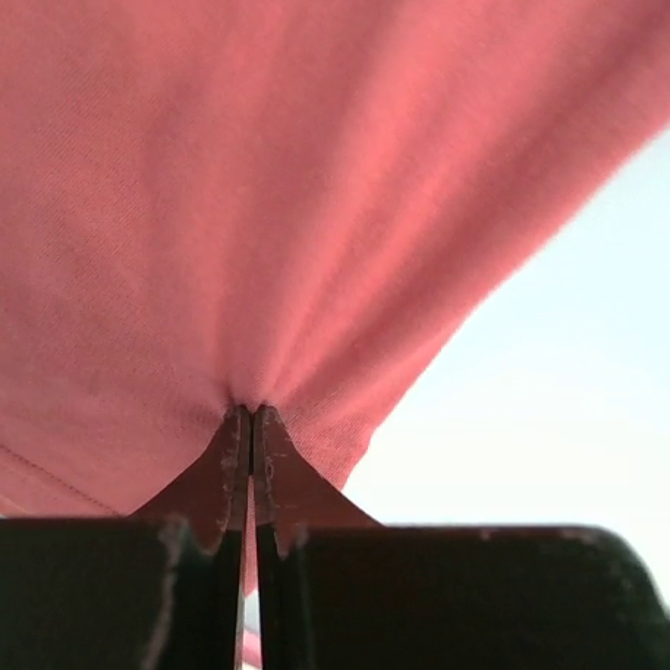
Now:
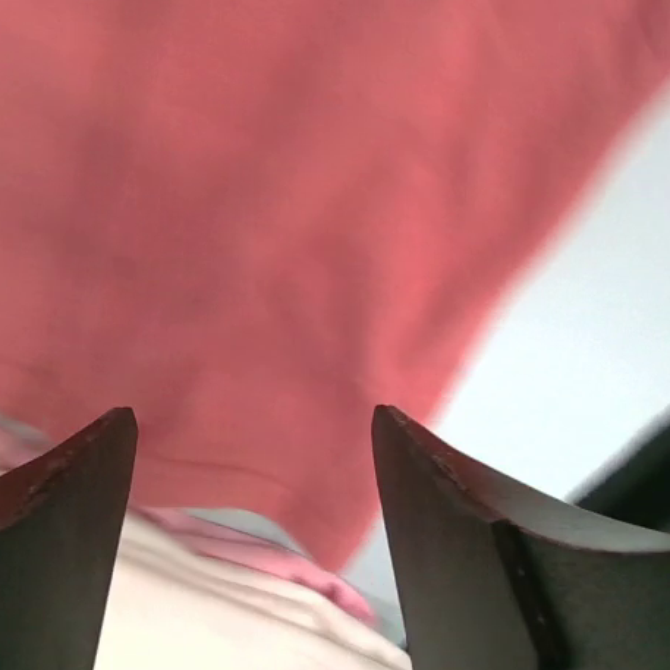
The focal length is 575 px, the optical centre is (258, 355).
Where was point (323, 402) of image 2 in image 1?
hidden
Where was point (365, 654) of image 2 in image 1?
out of view
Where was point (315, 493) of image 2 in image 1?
hidden
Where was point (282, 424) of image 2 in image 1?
hidden
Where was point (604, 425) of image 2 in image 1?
out of view
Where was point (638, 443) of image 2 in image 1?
out of view
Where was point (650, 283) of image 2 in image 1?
out of view
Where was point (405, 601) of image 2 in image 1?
on the gripper
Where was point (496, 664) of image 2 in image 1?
on the gripper
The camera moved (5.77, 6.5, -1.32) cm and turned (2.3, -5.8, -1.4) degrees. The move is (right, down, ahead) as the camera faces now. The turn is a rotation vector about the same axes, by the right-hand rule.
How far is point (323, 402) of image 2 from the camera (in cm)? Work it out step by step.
Same point in image 1: hidden, so can't triangulate
Depth by eye ≈ 20.2 cm
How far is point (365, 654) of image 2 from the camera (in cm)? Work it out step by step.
Same point in image 1: out of view, so can't triangulate
Depth by eye ≈ 24.1 cm
